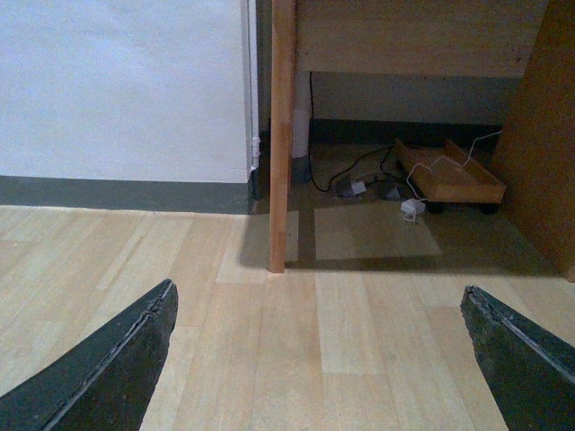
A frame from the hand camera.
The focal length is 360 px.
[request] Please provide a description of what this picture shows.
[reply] Two dark gripper fingers frame a view of the floor beneath a wooden piece of furniture, with cables and a small wheeled wooden platform near the wall.
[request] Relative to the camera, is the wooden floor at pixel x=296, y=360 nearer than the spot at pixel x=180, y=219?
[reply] yes
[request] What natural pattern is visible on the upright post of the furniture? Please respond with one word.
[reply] Grain
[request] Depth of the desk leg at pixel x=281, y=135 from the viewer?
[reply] around 71.2 cm
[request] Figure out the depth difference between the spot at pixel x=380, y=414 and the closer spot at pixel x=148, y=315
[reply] around 51.1 cm
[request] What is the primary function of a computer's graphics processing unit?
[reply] Rendering images and video
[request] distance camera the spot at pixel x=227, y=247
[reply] around 99.1 cm
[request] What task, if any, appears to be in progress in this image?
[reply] No manipulation is evident; the open gripper seems to be moving about or looking around near the floor.
